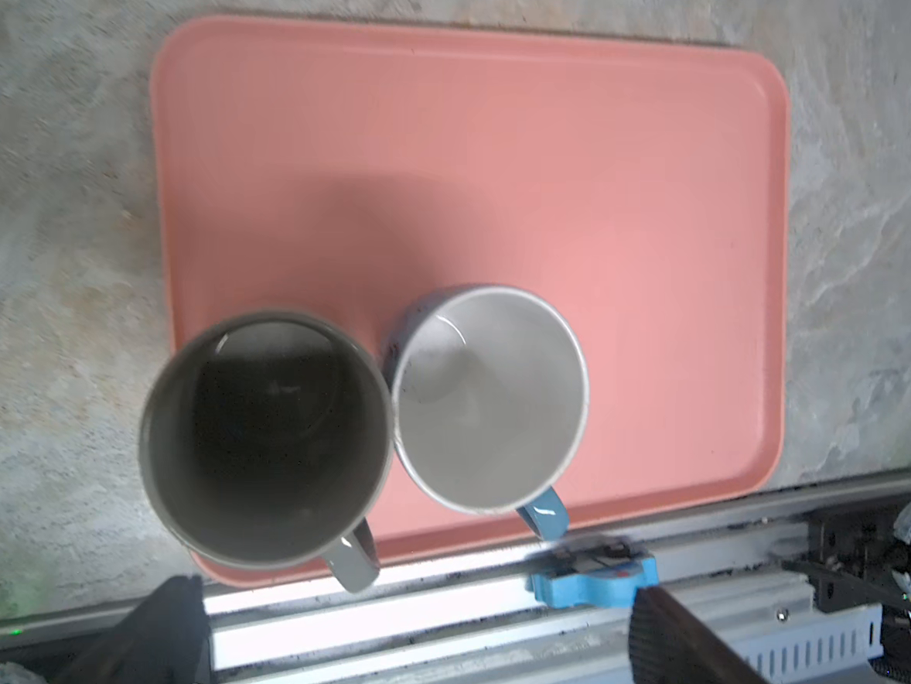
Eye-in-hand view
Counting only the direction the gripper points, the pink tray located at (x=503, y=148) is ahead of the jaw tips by 24 cm.
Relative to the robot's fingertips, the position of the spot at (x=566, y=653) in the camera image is lower.
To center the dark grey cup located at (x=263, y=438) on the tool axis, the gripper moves 8 cm left and 10 cm down.
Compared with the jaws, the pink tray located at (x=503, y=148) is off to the right.
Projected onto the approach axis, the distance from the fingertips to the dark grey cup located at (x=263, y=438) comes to 15 cm.
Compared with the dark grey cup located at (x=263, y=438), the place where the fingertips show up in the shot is lower.
